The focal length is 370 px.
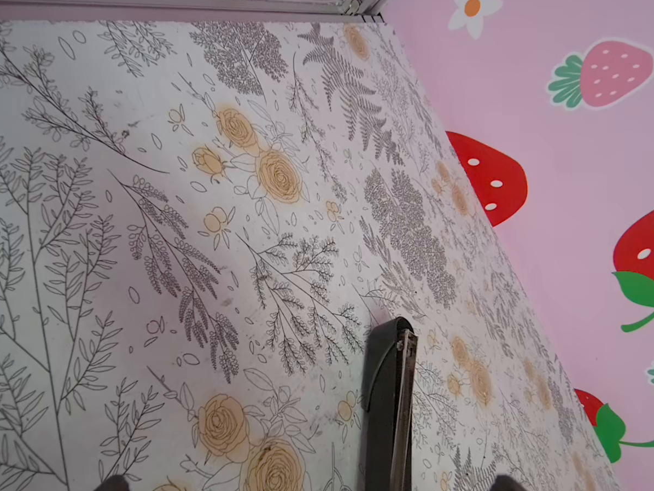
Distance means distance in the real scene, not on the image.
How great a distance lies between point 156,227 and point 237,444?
11.3 centimetres

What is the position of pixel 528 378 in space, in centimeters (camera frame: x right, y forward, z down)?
(25.3, 45.9, 15.9)

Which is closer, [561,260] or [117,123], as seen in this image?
[117,123]

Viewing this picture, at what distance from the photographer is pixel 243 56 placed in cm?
28.8

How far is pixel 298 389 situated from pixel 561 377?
1.675ft

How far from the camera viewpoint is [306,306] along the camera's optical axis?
243 millimetres

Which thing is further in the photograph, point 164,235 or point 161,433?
point 164,235

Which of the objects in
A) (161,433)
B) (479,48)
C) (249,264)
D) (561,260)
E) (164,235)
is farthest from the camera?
(561,260)

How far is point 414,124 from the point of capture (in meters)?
0.472

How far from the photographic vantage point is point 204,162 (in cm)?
22.7

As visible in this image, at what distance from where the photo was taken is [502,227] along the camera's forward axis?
0.579 meters

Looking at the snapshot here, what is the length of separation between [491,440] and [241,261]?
30.1 centimetres

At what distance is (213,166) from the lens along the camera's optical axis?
231 millimetres

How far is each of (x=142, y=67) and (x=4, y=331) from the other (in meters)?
0.155

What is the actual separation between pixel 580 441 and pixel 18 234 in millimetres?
673

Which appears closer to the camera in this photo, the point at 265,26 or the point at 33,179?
the point at 33,179

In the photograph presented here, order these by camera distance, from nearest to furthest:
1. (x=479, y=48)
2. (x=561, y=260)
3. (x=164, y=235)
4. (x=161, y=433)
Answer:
(x=161, y=433) < (x=164, y=235) < (x=479, y=48) < (x=561, y=260)

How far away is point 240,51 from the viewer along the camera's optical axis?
0.940 feet

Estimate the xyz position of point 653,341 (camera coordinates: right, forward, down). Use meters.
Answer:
(0.463, 0.530, 0.130)

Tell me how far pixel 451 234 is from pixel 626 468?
537 mm

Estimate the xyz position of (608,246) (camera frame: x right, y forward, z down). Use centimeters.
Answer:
(38.4, 52.0, 0.4)

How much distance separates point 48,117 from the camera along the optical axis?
0.569 feet

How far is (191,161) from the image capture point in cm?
22.1
